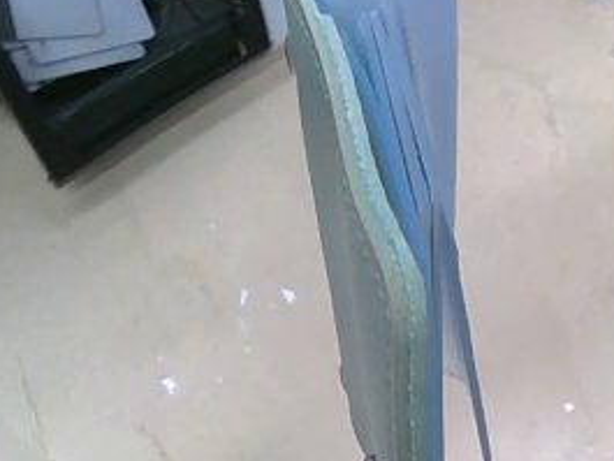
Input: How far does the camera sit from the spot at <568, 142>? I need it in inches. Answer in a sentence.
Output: The distance from the camera to the spot at <568, 142> is 20.4 in.
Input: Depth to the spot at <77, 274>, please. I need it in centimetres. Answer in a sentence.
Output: The distance from the camera to the spot at <77, 274> is 43.2 cm.
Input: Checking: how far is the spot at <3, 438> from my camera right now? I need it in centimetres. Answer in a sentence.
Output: The depth of the spot at <3, 438> is 40.5 cm.
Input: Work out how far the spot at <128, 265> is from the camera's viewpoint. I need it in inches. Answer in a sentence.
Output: Relative to the camera, the spot at <128, 265> sits at a depth of 17.2 in.
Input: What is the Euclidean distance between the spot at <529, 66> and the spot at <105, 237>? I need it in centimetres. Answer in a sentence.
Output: The vector from the spot at <529, 66> to the spot at <105, 237> has a length of 25.4 cm.
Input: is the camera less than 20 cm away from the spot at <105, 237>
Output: No
